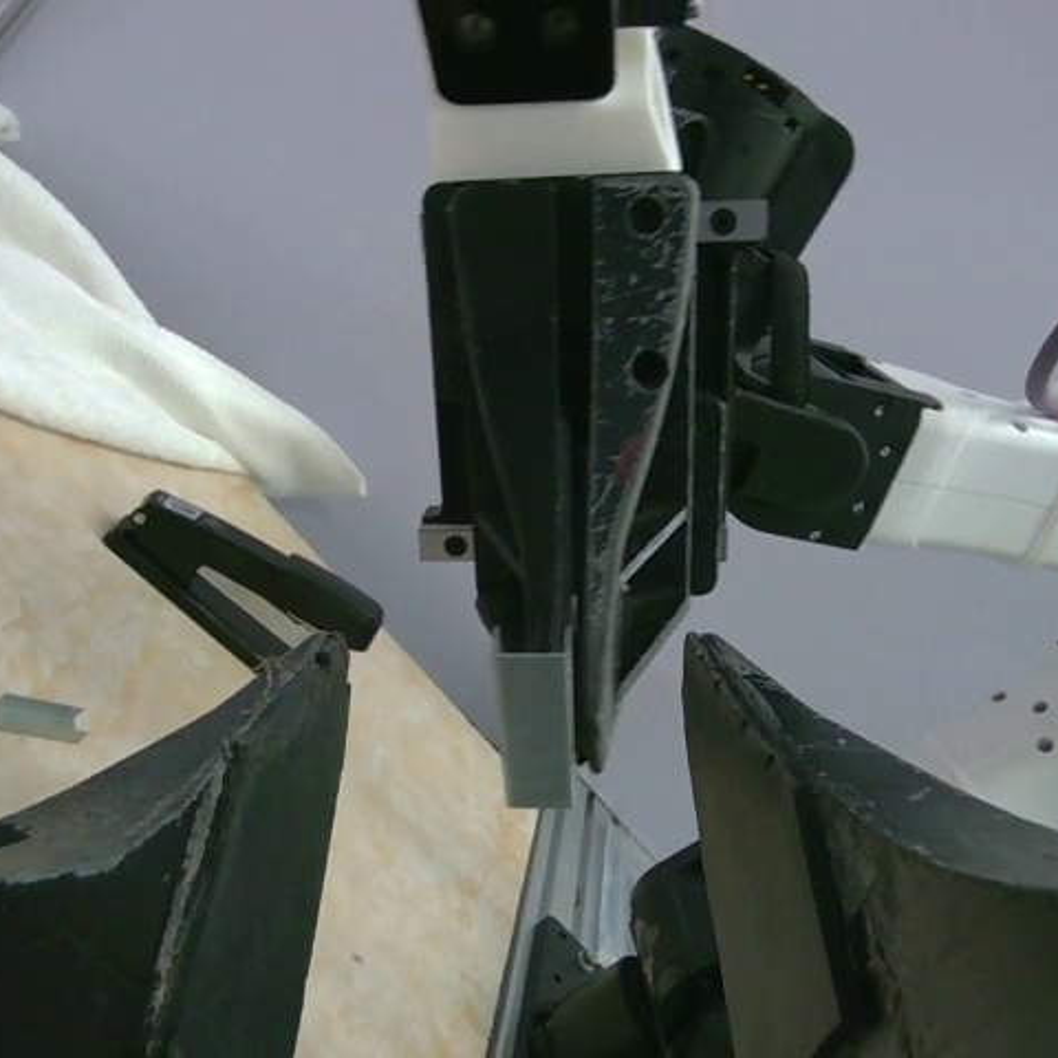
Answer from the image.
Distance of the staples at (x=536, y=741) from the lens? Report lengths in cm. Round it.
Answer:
Around 17 cm.
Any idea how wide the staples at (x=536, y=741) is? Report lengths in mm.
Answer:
Around 13 mm.
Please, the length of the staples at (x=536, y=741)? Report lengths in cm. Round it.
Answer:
Around 3 cm.
